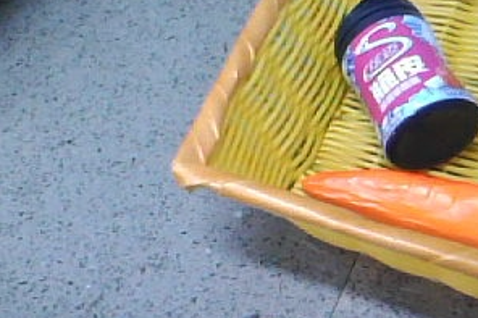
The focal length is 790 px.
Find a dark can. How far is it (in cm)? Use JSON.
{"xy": [425, 113], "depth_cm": 35.2}
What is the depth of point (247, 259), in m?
0.37
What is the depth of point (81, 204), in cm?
39.7
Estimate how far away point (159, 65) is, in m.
0.46
